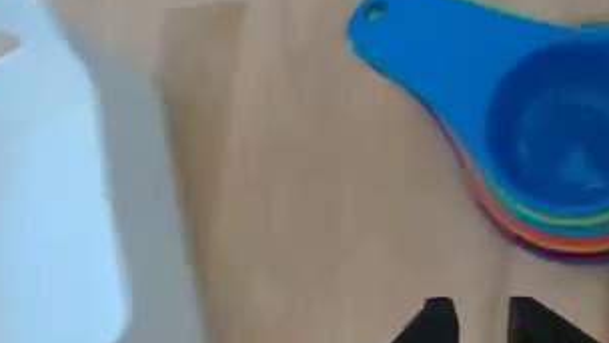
The estimated depth of the spot at pixel <241, 327> from the camera is 0.316 metres.
Checking the spot at pixel <375, 25> against the spot at pixel <193, 245>, the farther from the camera turns out to be the spot at pixel <193, 245>.
The spot at pixel <189, 187> has a depth from the camera of 0.350 metres.
Measured from the camera, the spot at pixel <313, 141> is 0.322 metres away.
The image puts the spot at pixel <253, 33> at a depth of 0.355 metres.
